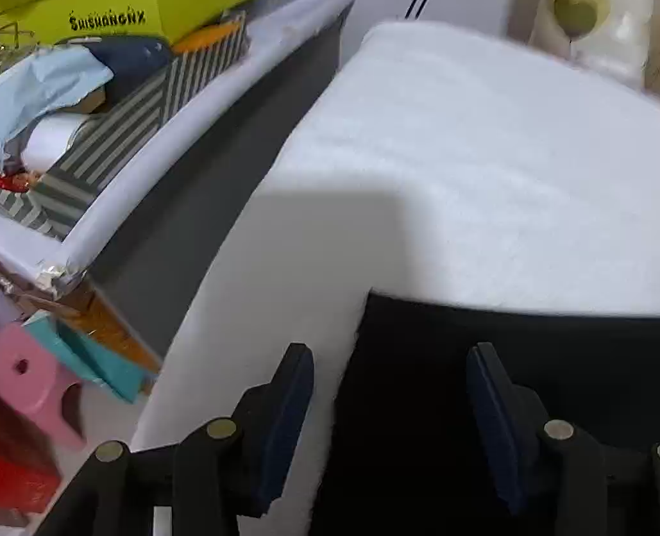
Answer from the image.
Can you tell how far the spot at 156,36 is from the camera? -> About 20.2 centimeters
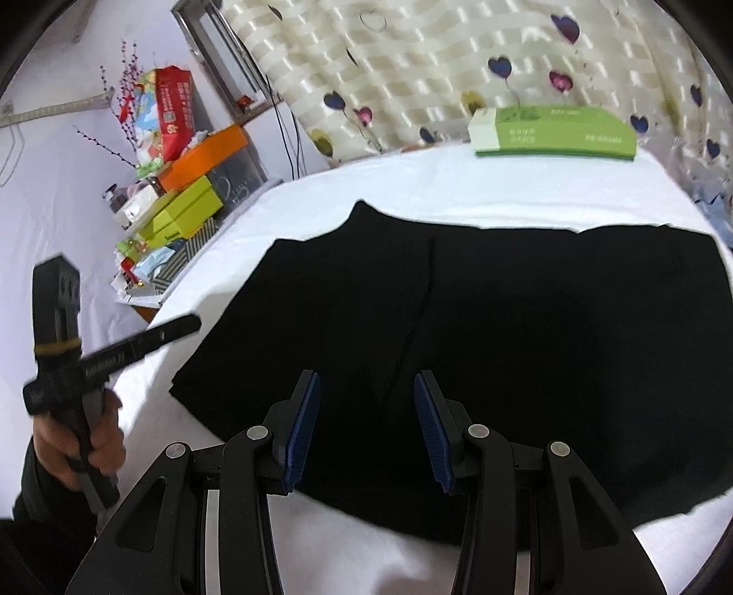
Can you tell how far the spot at 288,202 is from the camera? -> About 45.0 centimeters
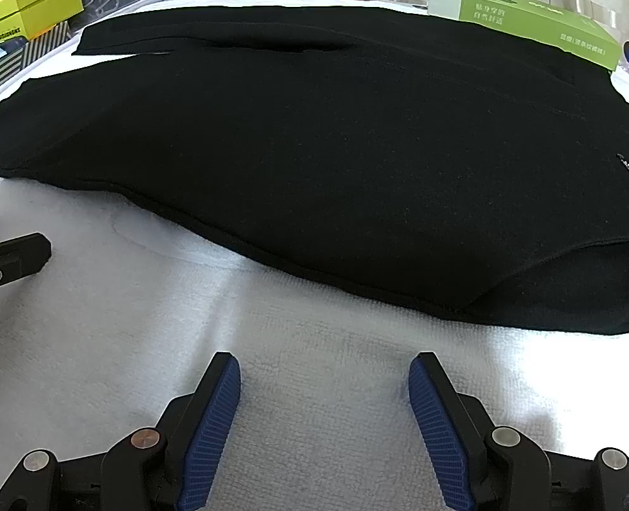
Can you tell how far the spot at 233,304 is from the camera? -> About 14.1 centimeters
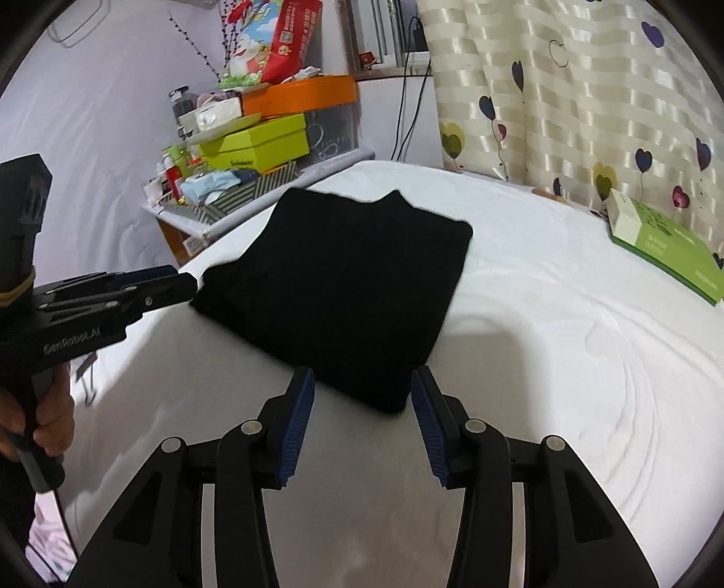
Can you tell how far the spot at 463,362 is from the camera? -> About 17.3 centimeters
